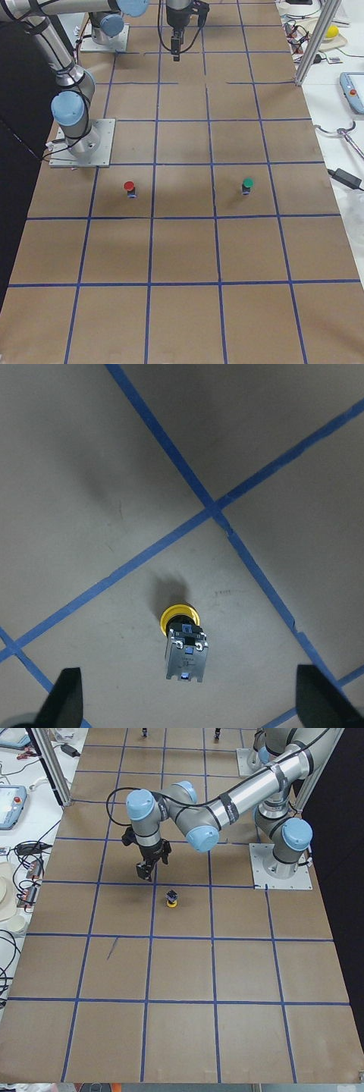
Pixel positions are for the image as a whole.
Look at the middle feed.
How far ahead of your fingertips is the small yellow mushroom-capped push-button at 183,648, counting only the way the gripper faces? (Unit: inches) Just the number.
4.6

